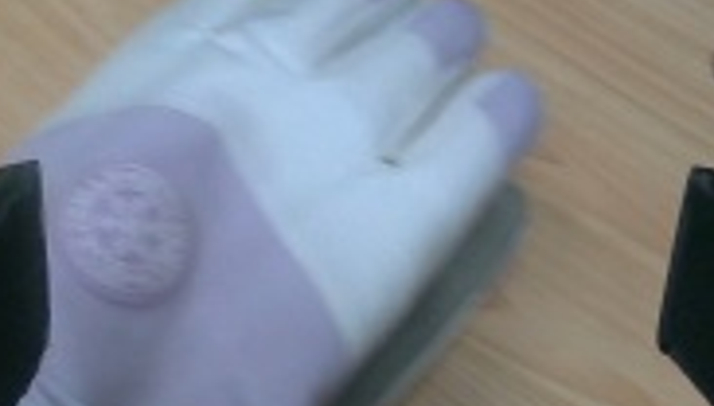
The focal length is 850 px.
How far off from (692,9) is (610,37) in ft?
0.157

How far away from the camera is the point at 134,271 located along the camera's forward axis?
163 mm

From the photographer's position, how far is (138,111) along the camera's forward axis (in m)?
0.186

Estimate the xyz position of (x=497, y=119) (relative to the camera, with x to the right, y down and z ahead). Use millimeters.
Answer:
(34, -21, 214)

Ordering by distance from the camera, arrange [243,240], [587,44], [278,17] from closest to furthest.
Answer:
[243,240], [278,17], [587,44]

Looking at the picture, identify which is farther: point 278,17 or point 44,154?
point 278,17

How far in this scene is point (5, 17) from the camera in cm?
30.5

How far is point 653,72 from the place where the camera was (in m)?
0.340

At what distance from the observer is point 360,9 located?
229mm

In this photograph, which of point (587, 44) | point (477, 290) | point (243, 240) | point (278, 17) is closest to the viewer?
point (243, 240)

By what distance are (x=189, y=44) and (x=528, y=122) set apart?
88mm

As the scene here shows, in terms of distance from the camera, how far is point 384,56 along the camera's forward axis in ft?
0.710

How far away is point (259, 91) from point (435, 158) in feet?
0.143

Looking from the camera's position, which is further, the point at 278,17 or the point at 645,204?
the point at 645,204

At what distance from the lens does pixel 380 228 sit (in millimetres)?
186

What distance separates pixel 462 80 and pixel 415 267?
67 mm

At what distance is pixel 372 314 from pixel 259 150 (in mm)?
45

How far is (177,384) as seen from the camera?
158mm

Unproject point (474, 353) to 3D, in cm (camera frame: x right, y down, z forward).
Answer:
(3.3, 4.3, 24.8)

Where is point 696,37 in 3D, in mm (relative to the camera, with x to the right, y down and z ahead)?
(137, -68, 359)

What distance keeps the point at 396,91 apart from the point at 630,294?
0.109m

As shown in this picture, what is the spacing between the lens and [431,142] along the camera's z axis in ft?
0.673

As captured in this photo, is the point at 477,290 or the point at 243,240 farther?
the point at 477,290
